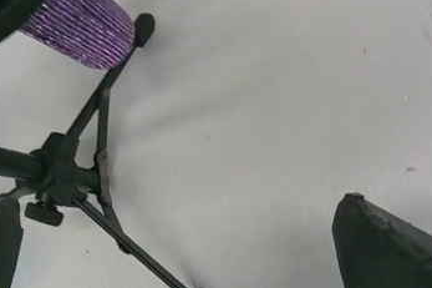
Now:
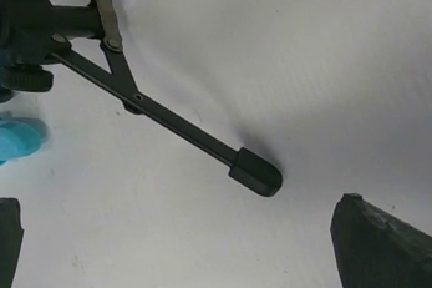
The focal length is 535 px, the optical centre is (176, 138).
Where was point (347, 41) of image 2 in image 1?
[275, 227]
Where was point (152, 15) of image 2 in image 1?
[134, 183]
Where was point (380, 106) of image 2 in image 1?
[292, 273]
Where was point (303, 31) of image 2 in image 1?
[246, 216]
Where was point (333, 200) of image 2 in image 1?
out of view
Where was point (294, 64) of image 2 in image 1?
[237, 236]
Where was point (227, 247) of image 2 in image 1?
out of view
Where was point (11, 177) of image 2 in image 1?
out of view
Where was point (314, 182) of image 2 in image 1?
out of view
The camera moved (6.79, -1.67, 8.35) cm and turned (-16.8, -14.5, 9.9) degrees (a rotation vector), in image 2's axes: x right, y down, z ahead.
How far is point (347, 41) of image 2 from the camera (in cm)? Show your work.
In image 1: (275, 227)
Lens distortion: small
With the camera's turn undone = (275, 227) rotated by (16.8, 14.5, -9.9) degrees = (427, 37)
Shift in x = 427 - 347 = 80 px
Pixels from centre = 427 - 176 = 251 px
Depth = (focal length * move right - pixels from centre * move ahead) / shift = (535 * 6.79 - 251 * 8.35) / 80 = (3632.65 - 2095.85) / 80 = 1536.8 / 80 = 19.2 cm
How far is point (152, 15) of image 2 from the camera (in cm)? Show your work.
In image 1: (134, 183)
Lens distortion: small
With the camera's turn undone = (134, 183) rotated by (16.8, 14.5, -9.9) degrees = (266, 19)
Shift in x = 266 - 152 = 114 px
Pixels from centre = 266 - 176 = 90 px
Depth = (focal length * move right - pixels from centre * move ahead) / shift = (535 * 6.79 - 90 * 8.35) / 114 = (3632.65 - 751.5) / 114 = 2881.15 / 114 = 25.3 cm
